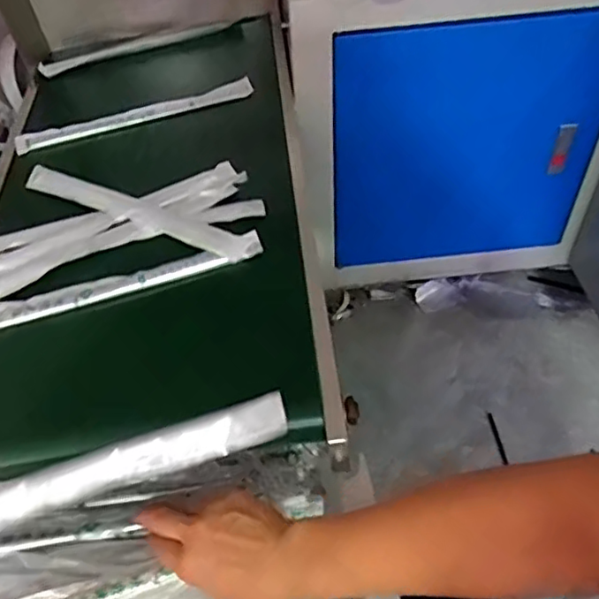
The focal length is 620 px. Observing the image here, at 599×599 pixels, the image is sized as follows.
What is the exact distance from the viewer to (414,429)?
3.202ft

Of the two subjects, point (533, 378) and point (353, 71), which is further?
point (533, 378)

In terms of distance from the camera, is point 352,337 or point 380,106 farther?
point 352,337

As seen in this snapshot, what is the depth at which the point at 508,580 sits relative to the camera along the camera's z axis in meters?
0.349

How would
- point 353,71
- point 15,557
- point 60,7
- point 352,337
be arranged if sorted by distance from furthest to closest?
point 352,337 → point 60,7 → point 353,71 → point 15,557

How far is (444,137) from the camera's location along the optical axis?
87.4cm

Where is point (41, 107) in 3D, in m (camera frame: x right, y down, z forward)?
(-0.351, -0.261, 0.836)

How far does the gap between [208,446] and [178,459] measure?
0.023m

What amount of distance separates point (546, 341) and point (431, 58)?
0.548 metres

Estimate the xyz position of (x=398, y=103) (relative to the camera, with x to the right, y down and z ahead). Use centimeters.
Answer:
(12.9, -25.6, 81.3)

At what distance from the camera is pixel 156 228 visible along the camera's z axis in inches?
23.38

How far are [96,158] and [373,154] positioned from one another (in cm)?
37.9

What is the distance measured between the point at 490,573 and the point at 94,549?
30.5 cm

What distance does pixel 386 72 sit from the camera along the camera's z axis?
0.747 metres

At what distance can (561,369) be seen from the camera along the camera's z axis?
1.015 metres

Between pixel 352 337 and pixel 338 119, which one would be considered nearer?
pixel 338 119

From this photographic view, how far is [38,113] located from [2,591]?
0.615 m

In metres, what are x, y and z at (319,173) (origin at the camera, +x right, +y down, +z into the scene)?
(0.028, -0.176, 0.866)

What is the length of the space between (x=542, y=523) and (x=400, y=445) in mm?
635

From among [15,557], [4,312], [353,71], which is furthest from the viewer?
[353,71]

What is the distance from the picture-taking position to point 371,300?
112.9 centimetres

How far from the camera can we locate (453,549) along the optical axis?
1.184 feet

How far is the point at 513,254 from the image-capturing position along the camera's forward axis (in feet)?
3.304
